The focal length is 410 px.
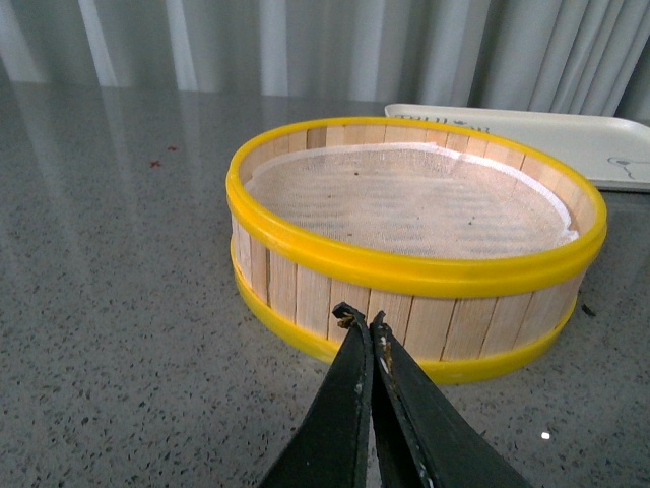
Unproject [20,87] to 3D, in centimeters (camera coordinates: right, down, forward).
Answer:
(-52.3, -27.9, 69.2)

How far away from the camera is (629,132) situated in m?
0.610

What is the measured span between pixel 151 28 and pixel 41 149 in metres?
0.354

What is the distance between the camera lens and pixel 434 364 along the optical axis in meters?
0.184

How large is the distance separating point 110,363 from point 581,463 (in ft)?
0.690

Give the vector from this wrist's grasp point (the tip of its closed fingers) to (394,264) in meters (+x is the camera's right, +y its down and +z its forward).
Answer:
(0.019, -0.015, 0.060)

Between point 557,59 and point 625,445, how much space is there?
26.03 inches

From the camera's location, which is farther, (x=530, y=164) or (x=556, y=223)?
(x=530, y=164)

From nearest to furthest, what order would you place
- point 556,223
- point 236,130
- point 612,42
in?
point 556,223 < point 236,130 < point 612,42

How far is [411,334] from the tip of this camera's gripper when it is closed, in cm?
8.3

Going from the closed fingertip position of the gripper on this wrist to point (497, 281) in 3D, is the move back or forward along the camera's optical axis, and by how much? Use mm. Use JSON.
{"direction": "forward", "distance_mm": 61}

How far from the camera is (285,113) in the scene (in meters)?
0.632

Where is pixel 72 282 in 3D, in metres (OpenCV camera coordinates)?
(-0.152, 0.019, 0.243)

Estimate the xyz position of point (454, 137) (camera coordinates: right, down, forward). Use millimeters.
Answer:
(108, -93, 335)

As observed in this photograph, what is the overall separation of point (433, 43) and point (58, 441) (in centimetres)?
72.1

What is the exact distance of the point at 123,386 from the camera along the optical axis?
0.181 m

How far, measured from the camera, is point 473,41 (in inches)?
25.79

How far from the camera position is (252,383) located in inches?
7.36

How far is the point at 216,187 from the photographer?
0.371 metres

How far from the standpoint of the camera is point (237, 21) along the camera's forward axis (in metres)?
0.669

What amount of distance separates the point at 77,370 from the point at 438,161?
0.295m

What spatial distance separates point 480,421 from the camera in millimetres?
176

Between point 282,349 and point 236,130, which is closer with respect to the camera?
point 282,349

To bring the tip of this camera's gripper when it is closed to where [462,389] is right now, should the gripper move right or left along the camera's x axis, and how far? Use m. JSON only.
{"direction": "right", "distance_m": 0.056}

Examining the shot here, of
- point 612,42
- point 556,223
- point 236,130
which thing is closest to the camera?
point 556,223

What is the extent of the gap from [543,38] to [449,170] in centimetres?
45.6

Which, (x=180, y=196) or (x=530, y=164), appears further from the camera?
(x=180, y=196)
